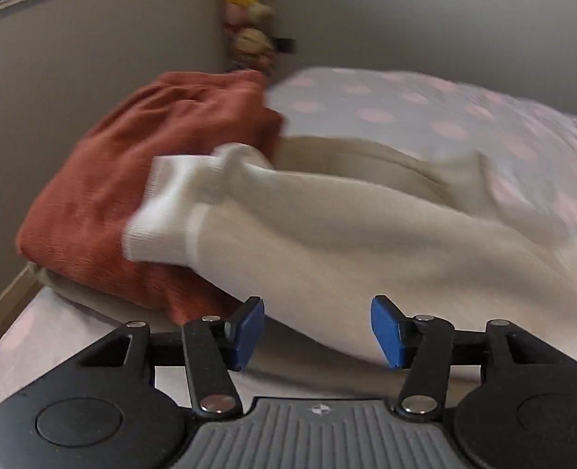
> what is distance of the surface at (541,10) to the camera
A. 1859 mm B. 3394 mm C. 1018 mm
C
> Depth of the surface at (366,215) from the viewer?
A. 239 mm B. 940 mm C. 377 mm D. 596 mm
A
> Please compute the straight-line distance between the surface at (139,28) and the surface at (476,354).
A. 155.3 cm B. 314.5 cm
A
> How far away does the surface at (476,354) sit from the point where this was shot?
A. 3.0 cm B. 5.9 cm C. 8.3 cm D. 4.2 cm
C
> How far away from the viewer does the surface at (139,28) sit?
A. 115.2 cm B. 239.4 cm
A
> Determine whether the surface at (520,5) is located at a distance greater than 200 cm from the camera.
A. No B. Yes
A
